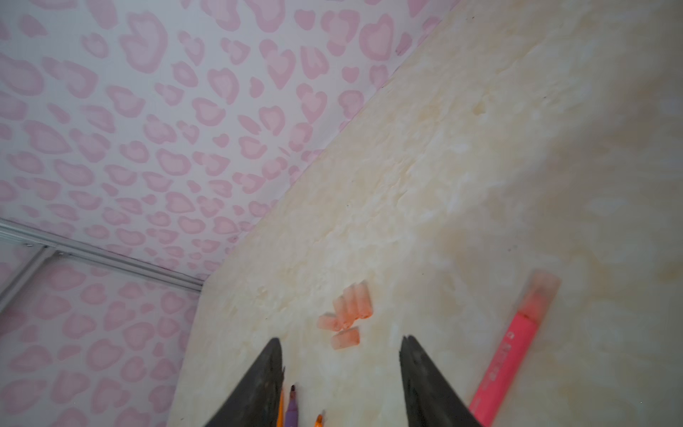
To turn away from the pink pen at (544,283), should the wrist camera pan left or right? Left
Discarding the one that sits lower in the picture, which of the purple pen at (292,410) or the pink pen at (544,283) is kept? The pink pen
A cursor meant for the purple pen at (292,410) was placed on the pink pen at (544,283) by mistake. Which direction, as seen in this photo, corrects it: right or left? Left
